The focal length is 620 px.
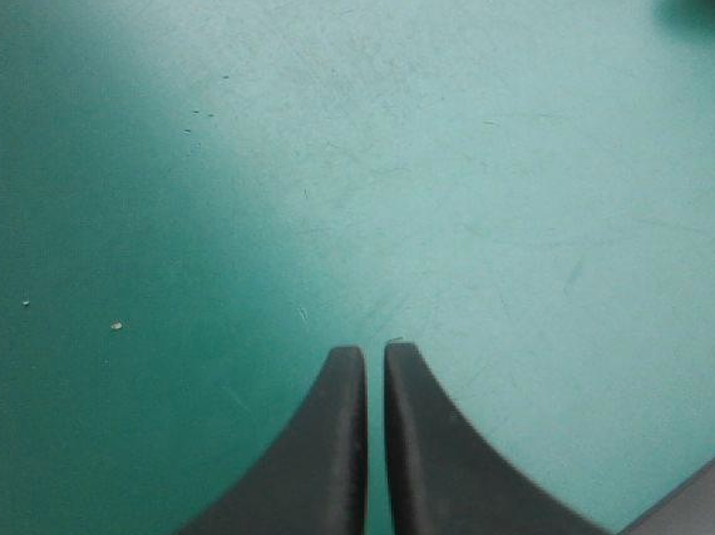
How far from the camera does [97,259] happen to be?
35.2cm

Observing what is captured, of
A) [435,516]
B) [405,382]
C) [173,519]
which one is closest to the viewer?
[435,516]

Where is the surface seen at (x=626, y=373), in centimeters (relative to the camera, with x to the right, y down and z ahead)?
(12.7, 5.0, 29.6)

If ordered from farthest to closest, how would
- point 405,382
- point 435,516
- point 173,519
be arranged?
point 173,519, point 405,382, point 435,516

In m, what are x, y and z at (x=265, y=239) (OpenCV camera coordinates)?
(-0.051, -0.015, 0.342)

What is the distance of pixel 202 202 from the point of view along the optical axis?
0.35 m

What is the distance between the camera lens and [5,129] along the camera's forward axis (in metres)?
0.38

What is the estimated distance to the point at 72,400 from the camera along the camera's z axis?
332mm

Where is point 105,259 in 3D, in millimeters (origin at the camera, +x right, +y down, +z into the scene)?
(-140, -5, 351)

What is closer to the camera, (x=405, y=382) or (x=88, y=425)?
(x=405, y=382)

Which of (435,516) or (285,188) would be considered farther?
(285,188)

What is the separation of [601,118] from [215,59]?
22.9 cm

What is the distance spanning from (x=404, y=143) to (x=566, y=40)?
0.363 feet

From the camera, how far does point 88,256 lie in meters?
0.35

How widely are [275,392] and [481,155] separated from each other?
167 mm

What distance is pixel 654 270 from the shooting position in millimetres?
307

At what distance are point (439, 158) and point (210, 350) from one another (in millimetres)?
161

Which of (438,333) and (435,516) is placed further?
(438,333)

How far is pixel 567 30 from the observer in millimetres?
349

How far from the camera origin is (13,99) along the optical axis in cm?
38.7

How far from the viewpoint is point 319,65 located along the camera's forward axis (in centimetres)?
36.6

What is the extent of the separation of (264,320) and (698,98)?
260 millimetres

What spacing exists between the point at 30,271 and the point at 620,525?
0.33 metres
